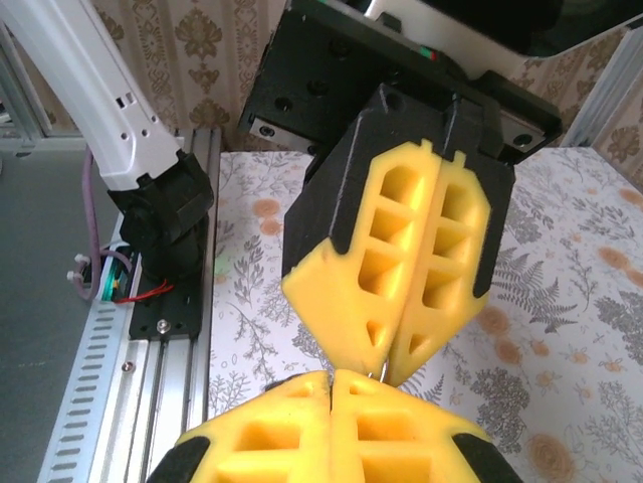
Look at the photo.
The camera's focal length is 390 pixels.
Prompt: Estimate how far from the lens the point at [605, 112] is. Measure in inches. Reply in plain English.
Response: The distance from the camera to the point at [605, 112] comes out to 30.0 inches.

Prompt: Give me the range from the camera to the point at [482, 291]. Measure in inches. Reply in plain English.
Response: The depth at the point at [482, 291] is 4.3 inches.

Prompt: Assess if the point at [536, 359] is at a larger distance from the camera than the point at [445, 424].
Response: yep

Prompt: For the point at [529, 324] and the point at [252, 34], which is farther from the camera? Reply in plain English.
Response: Between the point at [529, 324] and the point at [252, 34], the greater distance from the camera belongs to the point at [252, 34].

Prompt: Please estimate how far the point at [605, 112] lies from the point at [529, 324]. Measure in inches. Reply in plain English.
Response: A straight line from the point at [605, 112] to the point at [529, 324] would be 21.9 inches long.

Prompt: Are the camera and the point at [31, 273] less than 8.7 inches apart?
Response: nope

